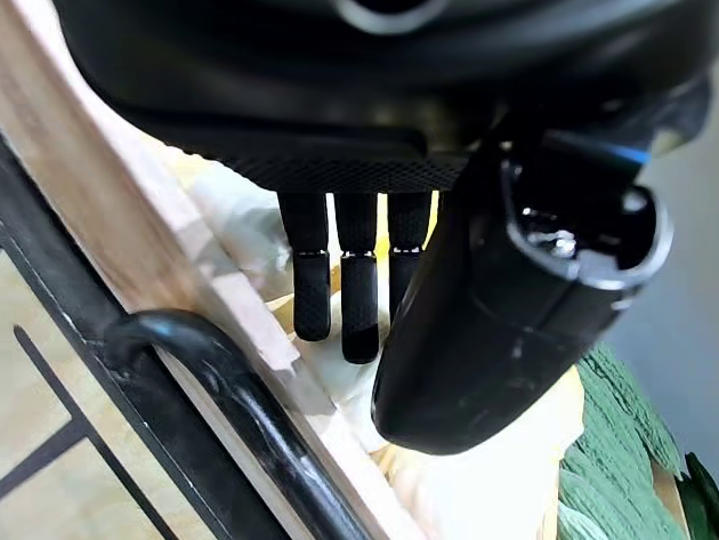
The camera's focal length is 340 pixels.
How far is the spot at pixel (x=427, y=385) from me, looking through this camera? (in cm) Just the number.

6.6

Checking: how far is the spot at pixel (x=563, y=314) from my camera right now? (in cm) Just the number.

4.8

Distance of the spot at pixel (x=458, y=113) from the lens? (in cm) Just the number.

4.9

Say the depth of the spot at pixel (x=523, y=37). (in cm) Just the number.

3.9

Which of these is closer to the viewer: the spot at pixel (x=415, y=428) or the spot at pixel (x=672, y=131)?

spot at pixel (x=672, y=131)

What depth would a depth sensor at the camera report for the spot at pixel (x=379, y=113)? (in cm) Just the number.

5.0

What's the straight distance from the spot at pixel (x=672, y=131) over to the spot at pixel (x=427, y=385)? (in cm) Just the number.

5.4

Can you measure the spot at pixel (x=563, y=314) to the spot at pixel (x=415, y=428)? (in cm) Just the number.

4.4

